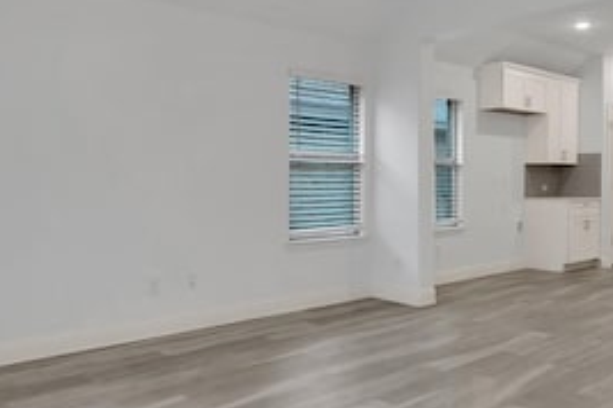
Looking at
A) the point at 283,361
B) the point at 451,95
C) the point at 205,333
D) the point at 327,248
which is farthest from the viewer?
the point at 451,95

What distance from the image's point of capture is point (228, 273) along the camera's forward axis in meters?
5.37

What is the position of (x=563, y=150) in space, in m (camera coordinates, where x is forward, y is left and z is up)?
(8.06, -3.47, 0.72)

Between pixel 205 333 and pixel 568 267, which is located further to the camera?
pixel 568 267

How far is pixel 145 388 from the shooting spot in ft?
12.5

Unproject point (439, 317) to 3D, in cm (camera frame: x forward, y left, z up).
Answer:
(538, -118, -98)

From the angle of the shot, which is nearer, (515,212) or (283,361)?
(283,361)

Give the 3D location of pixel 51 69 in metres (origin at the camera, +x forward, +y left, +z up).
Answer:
(4.45, 1.67, 0.91)

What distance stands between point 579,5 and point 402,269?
286 cm

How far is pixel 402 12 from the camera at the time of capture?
586 centimetres

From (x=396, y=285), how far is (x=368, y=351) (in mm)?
1778

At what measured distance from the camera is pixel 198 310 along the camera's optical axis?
5.20m

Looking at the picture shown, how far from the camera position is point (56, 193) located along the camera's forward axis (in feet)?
14.8

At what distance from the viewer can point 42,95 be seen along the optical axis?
4.42 m

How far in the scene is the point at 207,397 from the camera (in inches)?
142

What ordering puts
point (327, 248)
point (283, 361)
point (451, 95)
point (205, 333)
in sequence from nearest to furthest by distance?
point (283, 361) → point (205, 333) → point (327, 248) → point (451, 95)

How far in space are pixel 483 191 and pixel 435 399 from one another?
4483mm

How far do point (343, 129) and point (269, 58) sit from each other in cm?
112

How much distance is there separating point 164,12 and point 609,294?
4968 millimetres

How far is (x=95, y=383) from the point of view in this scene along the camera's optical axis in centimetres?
392

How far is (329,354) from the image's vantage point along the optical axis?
14.3 feet

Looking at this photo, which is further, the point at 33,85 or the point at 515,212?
the point at 515,212

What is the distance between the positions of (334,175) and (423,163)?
0.89 metres
